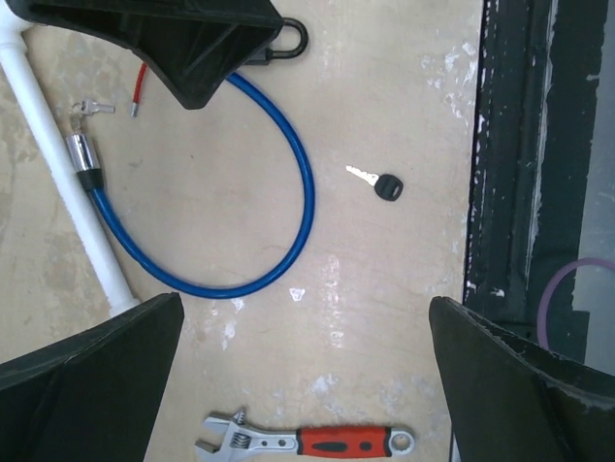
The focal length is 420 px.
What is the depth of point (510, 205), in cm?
42.9
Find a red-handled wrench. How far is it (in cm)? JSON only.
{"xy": [355, 442], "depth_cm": 46.5}
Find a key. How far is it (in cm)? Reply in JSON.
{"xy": [387, 183], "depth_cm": 43.6}
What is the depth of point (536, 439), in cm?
7.5
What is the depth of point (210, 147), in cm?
45.6
